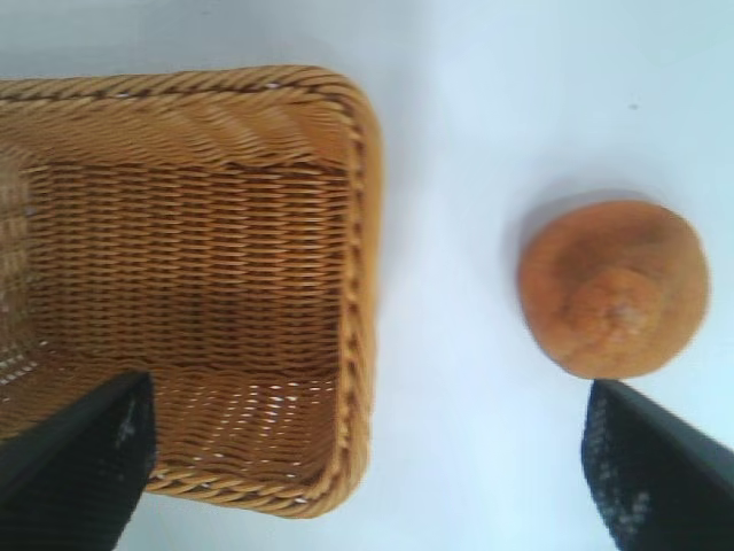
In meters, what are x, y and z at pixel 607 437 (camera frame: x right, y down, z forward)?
(0.044, 0.033, 0.112)

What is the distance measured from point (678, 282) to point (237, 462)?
0.213 m

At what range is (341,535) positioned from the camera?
13.65 inches

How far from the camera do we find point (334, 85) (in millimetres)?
235

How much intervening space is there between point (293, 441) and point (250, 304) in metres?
0.088

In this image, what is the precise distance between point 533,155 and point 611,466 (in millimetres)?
223

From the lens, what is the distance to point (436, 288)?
324 millimetres

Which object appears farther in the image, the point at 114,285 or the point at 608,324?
the point at 114,285

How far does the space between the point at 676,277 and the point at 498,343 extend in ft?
0.319

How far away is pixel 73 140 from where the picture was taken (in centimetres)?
32.7

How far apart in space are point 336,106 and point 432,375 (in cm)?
16.5

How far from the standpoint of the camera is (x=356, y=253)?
9.39 inches

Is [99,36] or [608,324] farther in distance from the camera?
[99,36]

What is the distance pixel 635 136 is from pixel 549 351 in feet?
0.386

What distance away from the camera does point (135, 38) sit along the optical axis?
0.359 metres

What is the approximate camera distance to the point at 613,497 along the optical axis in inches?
4.33

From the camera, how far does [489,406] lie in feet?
1.057

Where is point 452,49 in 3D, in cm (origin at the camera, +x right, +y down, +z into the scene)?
(4.4, -11.4, 31.6)

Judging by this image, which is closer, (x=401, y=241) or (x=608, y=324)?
(x=608, y=324)

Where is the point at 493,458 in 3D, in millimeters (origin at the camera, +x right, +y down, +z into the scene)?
(67, 107, 323)

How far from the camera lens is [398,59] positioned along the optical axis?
0.323 metres
